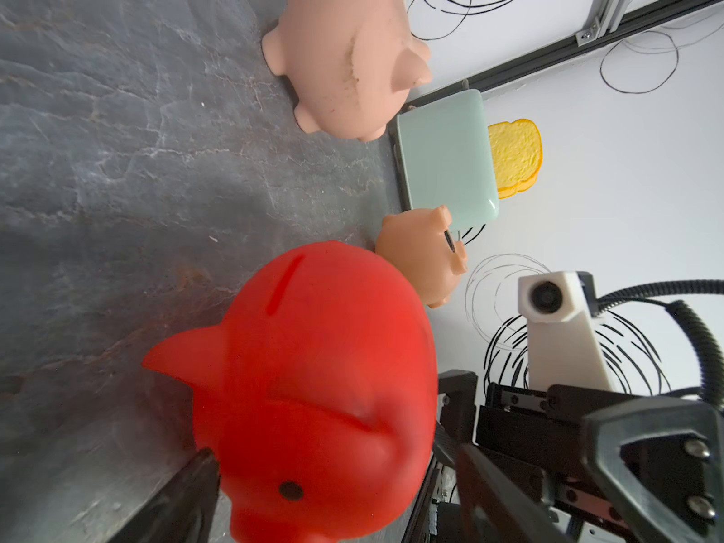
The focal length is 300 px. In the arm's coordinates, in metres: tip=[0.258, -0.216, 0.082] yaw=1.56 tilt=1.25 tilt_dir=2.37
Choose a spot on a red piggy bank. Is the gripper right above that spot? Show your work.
Red piggy bank: pixel (312, 374)
Where the gripper would land: (335, 447)
Error right in the picture ~ -0.009 m
Error up in the picture ~ 0.021 m
Picture right, in the arm's axes = (cos(yaw), sin(yaw)) = (cos(1.56), sin(1.56)) = (0.011, 1.000)
Picture up, in the arm's axes = (-sin(yaw), cos(yaw)) = (-1.000, 0.011)
Move = error right * picture right + error up * picture up = -0.009 * (0.011, 1.000) + 0.021 * (-1.000, 0.011) = (-0.021, -0.009) m
Target = tip + move = (0.258, -0.216) + (-0.021, -0.009) = (0.237, -0.225) m
Distance to move = sqrt((-0.021)**2 + (-0.009)**2) = 0.023 m
Lined up (within 0.02 m)? 0.023 >= 0.02, so no
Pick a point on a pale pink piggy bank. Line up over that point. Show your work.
Pale pink piggy bank: pixel (345, 50)
Where the gripper would land: (335, 447)
Error right in the picture ~ 0.051 m
Error up in the picture ~ 0.221 m
Picture right, in the arm's axes = (cos(yaw), sin(yaw)) = (cos(1.56), sin(1.56)) = (0.011, 1.000)
Picture up, in the arm's axes = (-sin(yaw), cos(yaw)) = (-1.000, 0.011)
Move = error right * picture right + error up * picture up = 0.051 * (0.011, 1.000) + 0.221 * (-1.000, 0.011) = (-0.220, 0.053) m
Target = tip + move = (0.258, -0.216) + (-0.220, 0.053) = (0.038, -0.163) m
Distance to move = sqrt((-0.220)**2 + 0.053**2) = 0.226 m
Lined up before moving (within 0.02 m)? 0.226 >= 0.02, so no
